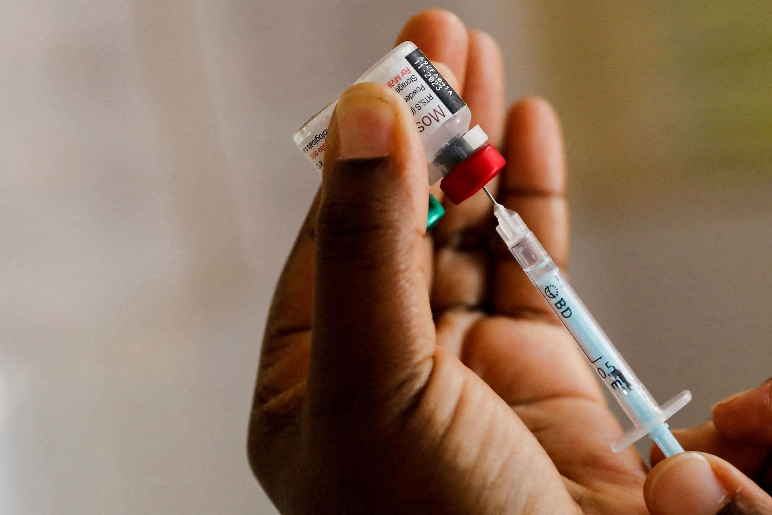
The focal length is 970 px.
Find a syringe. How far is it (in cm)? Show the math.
Location: (590, 338)
Opposite edges: (487, 190), (674, 453)
Span in the image = √((674 − 487)² + (453 − 190)²) = 323 px
True span ≈ 6.7 cm
Depth = focal length × true span ÷ span in the image = 970 × 6.7 ÷ 323 = 20.1 cm
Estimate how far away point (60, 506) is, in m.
0.26
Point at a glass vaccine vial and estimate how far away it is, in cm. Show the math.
Location: (432, 123)
Opposite edges: (334, 100), (503, 164)
Span in the image = √((503 − 334)² + (164 − 100)²) = 181 px
True span ≈ 3.4 cm
Depth = focal length × true span ÷ span in the image = 970 × 3.4 ÷ 181 = 18.2 cm
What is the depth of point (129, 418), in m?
0.28
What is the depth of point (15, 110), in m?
0.28
